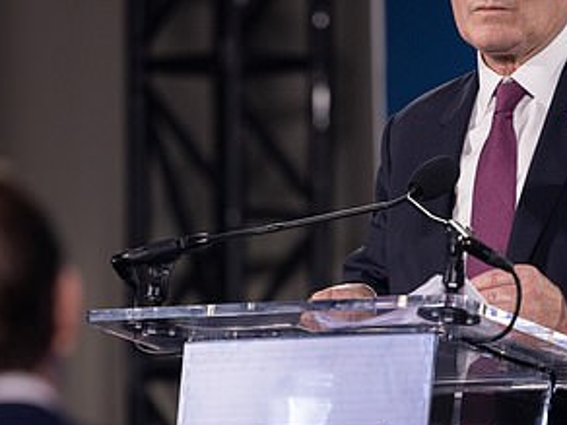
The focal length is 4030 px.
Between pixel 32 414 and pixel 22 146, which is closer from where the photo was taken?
pixel 32 414

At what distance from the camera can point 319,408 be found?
14.6ft

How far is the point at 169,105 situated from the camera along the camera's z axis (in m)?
13.2

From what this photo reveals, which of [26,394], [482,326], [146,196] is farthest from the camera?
[146,196]

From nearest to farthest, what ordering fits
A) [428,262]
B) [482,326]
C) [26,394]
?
[26,394], [482,326], [428,262]

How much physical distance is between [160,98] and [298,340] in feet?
26.3

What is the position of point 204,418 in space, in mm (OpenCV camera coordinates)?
(-90, 236, 4619)

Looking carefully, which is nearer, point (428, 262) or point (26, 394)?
point (26, 394)

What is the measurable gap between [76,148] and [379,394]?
29.6 ft

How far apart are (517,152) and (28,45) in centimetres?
809

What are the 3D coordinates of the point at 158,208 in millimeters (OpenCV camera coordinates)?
(-412, -13, 13241)

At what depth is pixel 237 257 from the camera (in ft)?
39.4

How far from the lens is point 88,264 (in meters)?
13.3

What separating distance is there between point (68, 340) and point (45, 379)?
3 centimetres

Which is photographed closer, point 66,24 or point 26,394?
point 26,394

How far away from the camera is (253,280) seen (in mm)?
13092

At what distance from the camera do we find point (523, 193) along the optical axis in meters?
5.29

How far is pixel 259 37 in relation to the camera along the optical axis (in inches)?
515

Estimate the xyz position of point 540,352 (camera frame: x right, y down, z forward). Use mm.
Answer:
(285, 155, 4465)

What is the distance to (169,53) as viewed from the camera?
13.2 m

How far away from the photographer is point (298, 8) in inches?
516

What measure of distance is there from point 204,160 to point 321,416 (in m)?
8.28

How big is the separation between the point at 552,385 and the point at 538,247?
0.55 meters
